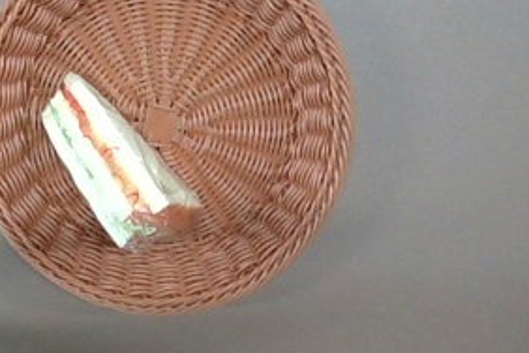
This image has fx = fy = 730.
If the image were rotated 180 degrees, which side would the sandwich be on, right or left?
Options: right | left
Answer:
right
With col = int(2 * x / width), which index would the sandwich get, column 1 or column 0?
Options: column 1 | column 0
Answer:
column 0
